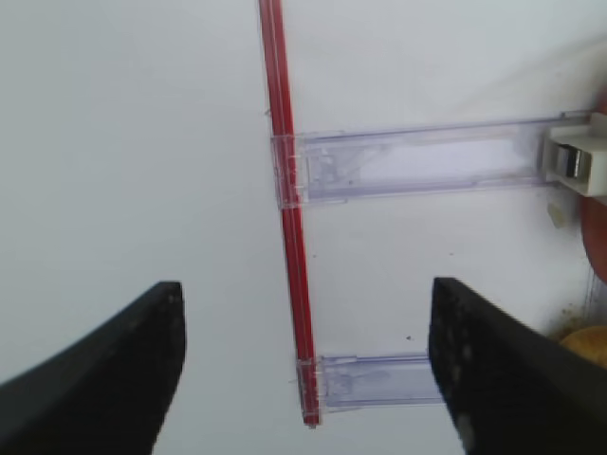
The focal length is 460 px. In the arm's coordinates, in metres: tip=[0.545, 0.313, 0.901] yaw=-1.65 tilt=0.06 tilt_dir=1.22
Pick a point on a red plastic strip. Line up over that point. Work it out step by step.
Red plastic strip: at (285, 199)
Going straight down, the gripper lands at: (318, 171)
Error right in the picture: about -0.017 m
Error up in the picture: about -0.015 m
Picture right, in the arm's axes = (cos(yaw), sin(yaw)) = (cos(-1.65), sin(-1.65)) = (-0.079, -0.997)
Picture up, in the arm's axes = (-sin(yaw), cos(yaw)) = (0.997, -0.079)
Move = error right * picture right + error up * picture up = -0.017 * (-0.079, -0.997) + (-0.015) * (0.997, -0.079) = (-0.014, 0.018) m
Target = tip + move = (0.545, 0.313) + (-0.014, 0.018) = (0.531, 0.331) m
Length of the move = sqrt((-0.014)^2 + 0.018^2) = 0.023 m
Lined up before the move (within 0.02 m)? 0.023 >= 0.02, so no
